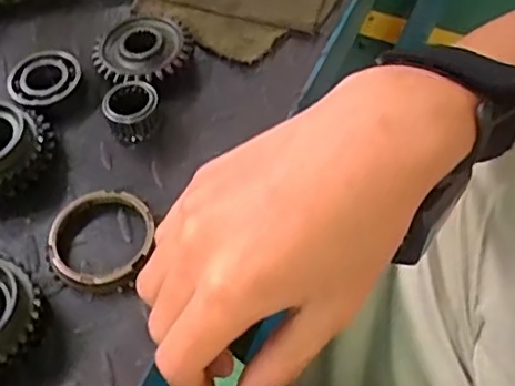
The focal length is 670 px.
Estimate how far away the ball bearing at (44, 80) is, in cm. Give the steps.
Edges: (6, 80), (82, 80)
True size ≈ 5.3 cm
Apparent size = 82 − 6 = 76 px
Distance = focal length × true size / apparent size = 670 × 5.3 / 76 = 46.7 cm
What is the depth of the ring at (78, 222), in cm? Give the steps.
Edges: (45, 244), (154, 244)
True size ≈ 6.2 cm
Apparent size = 154 − 45 = 109 px
Distance = focal length × true size / apparent size = 670 × 6.2 / 109 = 38.1 cm
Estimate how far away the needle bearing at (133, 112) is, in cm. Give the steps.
Edges: (130, 80), (130, 145)
True size ≈ 4.2 cm
Apparent size = 145 − 80 = 65 px
Distance = focal length × true size / apparent size = 670 × 4.2 / 65 = 43.3 cm
